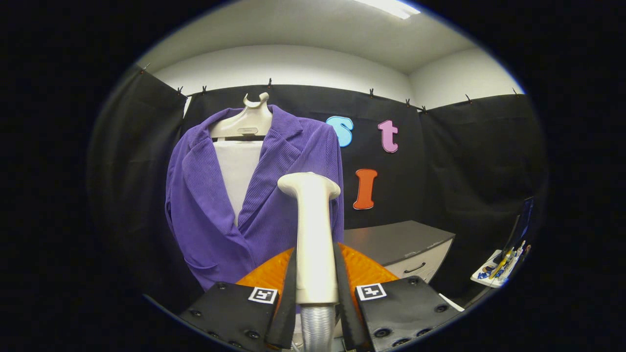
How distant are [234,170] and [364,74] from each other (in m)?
2.133

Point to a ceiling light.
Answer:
[388,7]

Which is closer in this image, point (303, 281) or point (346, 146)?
point (303, 281)

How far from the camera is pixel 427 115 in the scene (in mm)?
1141

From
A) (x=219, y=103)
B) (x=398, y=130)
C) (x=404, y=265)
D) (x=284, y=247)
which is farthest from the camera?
(x=398, y=130)

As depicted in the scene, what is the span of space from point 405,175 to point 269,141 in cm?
115.6

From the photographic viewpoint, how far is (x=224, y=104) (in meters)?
0.910

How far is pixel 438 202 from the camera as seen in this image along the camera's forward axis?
105.9cm

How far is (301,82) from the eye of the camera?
1345 mm

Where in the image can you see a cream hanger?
(242,123)

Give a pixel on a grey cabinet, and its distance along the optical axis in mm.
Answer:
(401, 247), 466 mm

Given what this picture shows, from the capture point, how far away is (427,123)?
1.156 m

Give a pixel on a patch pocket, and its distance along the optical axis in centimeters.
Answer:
(201, 271), 24.5 centimeters

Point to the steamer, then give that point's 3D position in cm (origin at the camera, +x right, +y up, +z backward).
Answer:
[313, 234], at (-0.3, -4.9, -12.4)

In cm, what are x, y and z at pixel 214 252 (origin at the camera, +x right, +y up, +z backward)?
(-23.1, -17.9, -27.1)

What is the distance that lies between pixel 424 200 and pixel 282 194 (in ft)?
4.476

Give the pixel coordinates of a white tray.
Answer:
(499,269)

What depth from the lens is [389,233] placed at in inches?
23.71

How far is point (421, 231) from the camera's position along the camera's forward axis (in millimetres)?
599

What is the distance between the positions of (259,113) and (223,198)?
24.3 centimetres

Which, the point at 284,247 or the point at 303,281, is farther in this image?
the point at 284,247

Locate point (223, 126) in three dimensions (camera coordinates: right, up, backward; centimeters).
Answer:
(-23.4, 16.0, -32.7)

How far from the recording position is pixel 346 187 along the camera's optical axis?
1.055 meters
